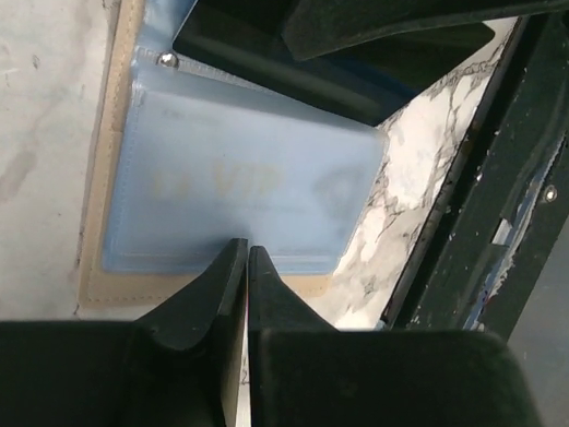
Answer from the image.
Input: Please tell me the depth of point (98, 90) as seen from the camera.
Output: ~0.118 m.
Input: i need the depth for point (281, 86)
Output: ~0.143 m.
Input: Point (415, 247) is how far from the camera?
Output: ~0.237 m.
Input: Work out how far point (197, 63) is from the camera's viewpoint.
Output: ~0.130 m.
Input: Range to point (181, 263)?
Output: ~0.145 m.
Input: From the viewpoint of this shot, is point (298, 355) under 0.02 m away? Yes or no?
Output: No.
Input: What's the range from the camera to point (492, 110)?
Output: ~0.239 m.
